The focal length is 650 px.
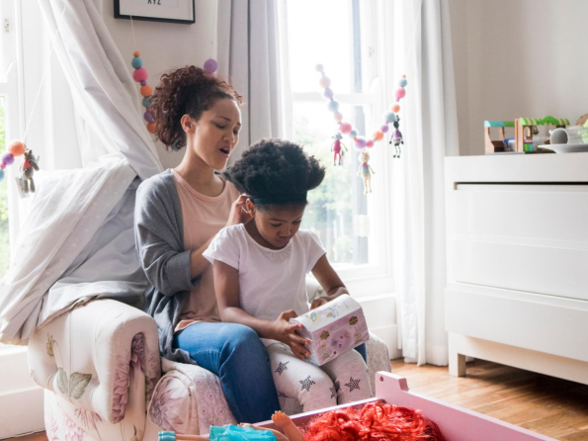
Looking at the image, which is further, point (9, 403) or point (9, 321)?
point (9, 403)

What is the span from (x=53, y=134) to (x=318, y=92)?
1193mm

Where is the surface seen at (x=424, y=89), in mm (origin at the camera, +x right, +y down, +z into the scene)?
(565, -567, 2806)

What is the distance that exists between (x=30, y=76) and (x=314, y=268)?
1.25 m

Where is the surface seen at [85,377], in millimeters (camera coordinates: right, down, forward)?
(-504, 378, 1549)

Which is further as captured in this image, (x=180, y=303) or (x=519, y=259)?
(x=519, y=259)

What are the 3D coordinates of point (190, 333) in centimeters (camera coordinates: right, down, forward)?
(-25, 27, 155)

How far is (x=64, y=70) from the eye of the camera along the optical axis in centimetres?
207

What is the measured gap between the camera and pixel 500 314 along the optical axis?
7.96ft

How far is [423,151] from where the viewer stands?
279 centimetres

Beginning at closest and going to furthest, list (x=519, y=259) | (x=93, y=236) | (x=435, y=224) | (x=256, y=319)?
(x=256, y=319) → (x=93, y=236) → (x=519, y=259) → (x=435, y=224)

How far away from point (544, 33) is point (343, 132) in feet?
3.58

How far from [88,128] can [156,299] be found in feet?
2.32

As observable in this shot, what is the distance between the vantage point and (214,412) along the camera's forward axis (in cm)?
137

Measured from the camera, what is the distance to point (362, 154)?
255 cm

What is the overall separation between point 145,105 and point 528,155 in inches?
53.4

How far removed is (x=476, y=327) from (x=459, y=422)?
147 centimetres

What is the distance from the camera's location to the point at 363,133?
3032 mm

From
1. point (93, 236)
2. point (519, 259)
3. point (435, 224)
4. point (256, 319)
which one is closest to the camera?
point (256, 319)

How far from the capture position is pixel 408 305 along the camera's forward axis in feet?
9.39

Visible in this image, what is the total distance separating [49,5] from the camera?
2.03m

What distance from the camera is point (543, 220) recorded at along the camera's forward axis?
2.29 m

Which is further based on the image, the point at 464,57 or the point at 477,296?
the point at 464,57
